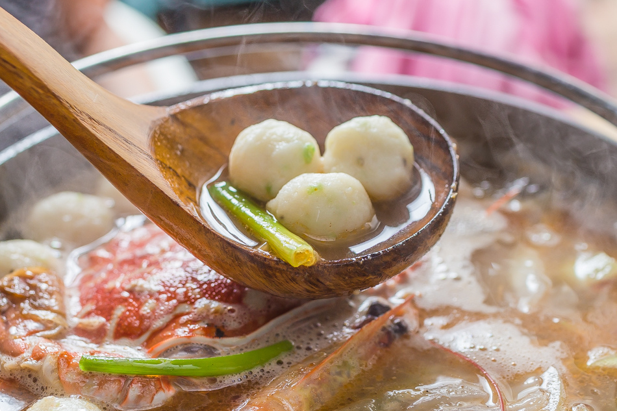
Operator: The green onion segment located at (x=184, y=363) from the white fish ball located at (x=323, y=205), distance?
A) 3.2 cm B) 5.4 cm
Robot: B
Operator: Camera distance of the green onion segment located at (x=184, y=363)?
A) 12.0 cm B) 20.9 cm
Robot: B
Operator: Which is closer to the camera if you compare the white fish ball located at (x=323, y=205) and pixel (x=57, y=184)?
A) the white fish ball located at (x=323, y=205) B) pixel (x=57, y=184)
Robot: A
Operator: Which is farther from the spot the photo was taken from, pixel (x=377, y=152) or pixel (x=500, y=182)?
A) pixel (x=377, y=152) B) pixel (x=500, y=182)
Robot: B
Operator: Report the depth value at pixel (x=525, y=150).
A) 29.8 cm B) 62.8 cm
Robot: A
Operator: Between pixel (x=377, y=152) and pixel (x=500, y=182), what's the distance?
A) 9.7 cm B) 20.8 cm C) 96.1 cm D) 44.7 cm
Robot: A
